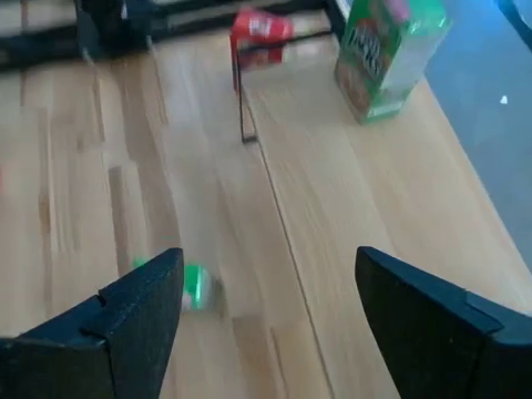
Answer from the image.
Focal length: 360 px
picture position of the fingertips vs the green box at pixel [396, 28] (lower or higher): lower
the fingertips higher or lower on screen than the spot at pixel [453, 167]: lower
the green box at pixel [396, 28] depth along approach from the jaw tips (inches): 8
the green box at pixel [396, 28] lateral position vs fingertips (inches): 4 right
